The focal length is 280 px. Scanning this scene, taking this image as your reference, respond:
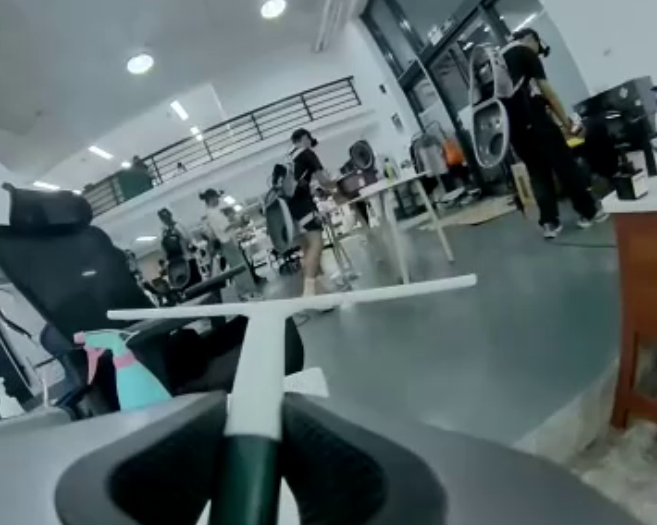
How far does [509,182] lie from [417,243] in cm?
201.6

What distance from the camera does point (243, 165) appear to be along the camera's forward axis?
5.387 meters

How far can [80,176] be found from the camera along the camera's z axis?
490.0 cm

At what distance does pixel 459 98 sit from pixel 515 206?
205.3 centimetres

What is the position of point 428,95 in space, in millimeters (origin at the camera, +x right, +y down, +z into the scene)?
(1859, -2887, 4546)

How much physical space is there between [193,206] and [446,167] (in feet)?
16.023

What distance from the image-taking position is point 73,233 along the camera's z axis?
0.665 m

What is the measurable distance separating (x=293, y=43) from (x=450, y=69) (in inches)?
141.87

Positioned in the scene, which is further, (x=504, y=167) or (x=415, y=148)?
(x=415, y=148)

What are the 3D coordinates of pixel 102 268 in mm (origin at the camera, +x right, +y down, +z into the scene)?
(-717, 22, 710)

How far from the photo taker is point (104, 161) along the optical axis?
500.3 centimetres

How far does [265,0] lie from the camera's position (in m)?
4.063

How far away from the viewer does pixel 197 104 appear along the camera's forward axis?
5.281 m

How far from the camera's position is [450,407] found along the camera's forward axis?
35.14 inches

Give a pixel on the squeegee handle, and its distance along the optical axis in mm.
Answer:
[256,359], 108 mm

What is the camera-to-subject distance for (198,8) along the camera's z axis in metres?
3.643

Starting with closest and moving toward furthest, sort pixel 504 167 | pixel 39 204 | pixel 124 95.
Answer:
pixel 39 204, pixel 504 167, pixel 124 95
